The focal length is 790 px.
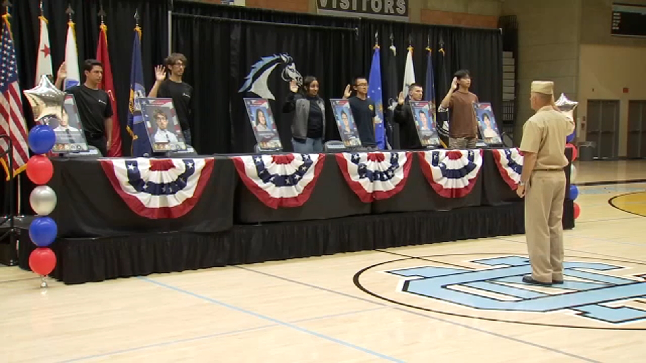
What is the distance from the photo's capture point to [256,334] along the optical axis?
459cm

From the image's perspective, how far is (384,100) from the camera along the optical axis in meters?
13.5

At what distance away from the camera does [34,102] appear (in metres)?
6.03

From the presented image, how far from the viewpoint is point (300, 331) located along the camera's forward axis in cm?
468

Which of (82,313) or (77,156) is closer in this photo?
(82,313)

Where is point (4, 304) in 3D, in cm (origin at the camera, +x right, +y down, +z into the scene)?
(-220, 85, 543)

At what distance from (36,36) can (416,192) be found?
4.81m

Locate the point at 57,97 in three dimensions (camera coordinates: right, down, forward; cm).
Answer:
(-207, -65, 612)

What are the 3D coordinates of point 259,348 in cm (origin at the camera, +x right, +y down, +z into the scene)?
(-35, 92, 430)

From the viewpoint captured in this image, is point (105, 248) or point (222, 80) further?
point (222, 80)

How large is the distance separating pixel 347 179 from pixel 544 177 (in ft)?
7.33

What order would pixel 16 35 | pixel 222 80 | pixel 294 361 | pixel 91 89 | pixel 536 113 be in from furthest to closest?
1. pixel 222 80
2. pixel 16 35
3. pixel 91 89
4. pixel 536 113
5. pixel 294 361

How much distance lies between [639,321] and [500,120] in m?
11.5

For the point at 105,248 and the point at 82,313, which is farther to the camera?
the point at 105,248

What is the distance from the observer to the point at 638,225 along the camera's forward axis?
31.8 ft

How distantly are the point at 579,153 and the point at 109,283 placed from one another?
60.4 feet

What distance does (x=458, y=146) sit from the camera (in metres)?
9.12

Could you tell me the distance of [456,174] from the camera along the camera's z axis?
8.38 metres

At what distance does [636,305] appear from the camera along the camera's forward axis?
5414 millimetres

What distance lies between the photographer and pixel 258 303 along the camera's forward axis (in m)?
5.44

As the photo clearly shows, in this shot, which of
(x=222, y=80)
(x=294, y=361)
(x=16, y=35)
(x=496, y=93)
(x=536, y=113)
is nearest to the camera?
(x=294, y=361)

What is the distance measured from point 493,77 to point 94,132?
10.2 m

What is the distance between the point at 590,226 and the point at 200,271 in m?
5.23
